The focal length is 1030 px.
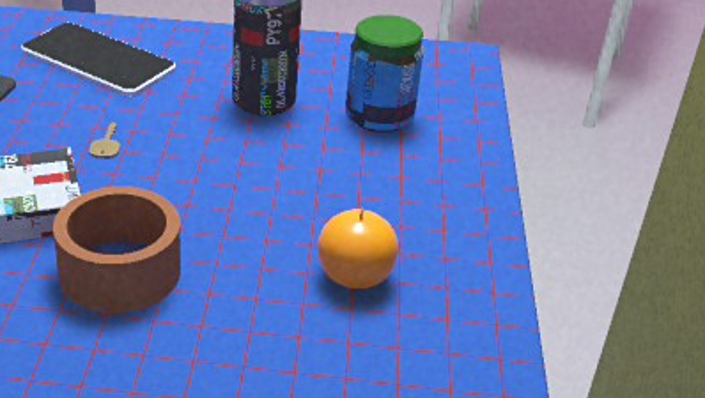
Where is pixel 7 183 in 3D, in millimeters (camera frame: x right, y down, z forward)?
(-285, -13, 825)

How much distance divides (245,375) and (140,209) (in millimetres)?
171

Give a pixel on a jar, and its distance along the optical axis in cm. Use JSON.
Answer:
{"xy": [266, 41], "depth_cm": 94.1}

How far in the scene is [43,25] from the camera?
1.113m

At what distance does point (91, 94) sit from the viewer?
3.290 ft

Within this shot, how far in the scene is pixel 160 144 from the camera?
0.942 metres

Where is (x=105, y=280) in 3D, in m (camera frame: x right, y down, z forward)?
(-0.180, 0.060, 0.736)

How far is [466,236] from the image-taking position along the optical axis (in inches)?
34.21

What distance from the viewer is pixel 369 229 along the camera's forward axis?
0.774 m

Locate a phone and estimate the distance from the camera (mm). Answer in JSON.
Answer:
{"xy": [100, 59], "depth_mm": 1045}

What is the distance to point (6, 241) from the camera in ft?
2.648

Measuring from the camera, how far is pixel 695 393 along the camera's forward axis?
3.500 ft

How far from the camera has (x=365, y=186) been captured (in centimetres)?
91.4
